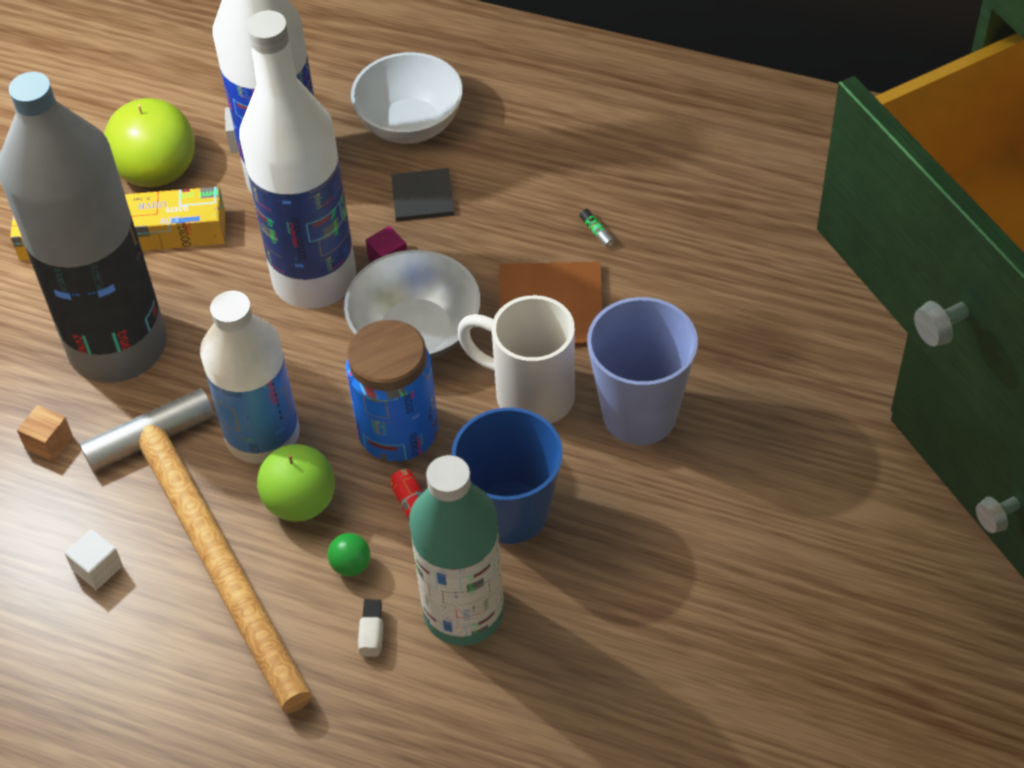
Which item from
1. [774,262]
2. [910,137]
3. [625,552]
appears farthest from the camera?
[774,262]

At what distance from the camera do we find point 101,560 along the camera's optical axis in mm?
1452

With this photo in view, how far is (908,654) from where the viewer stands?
141.1 centimetres

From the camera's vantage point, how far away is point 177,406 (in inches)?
60.65

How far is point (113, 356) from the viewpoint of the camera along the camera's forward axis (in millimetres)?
1562

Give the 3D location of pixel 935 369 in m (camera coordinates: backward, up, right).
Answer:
(-1.419, 0.011, 0.325)

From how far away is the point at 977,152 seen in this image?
1.265 m

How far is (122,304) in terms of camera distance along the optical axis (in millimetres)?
1520

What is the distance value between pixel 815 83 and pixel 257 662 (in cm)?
78.7

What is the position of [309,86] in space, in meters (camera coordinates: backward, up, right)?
(-1.623, 0.261, -0.178)

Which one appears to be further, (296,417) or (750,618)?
(296,417)

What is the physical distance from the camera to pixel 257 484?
1.482m

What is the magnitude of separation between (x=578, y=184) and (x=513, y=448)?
33.0 cm

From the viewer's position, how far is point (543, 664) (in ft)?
4.648

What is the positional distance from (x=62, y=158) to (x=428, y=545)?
405mm

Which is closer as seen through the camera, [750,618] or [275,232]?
[750,618]

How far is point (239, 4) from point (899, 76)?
665 millimetres
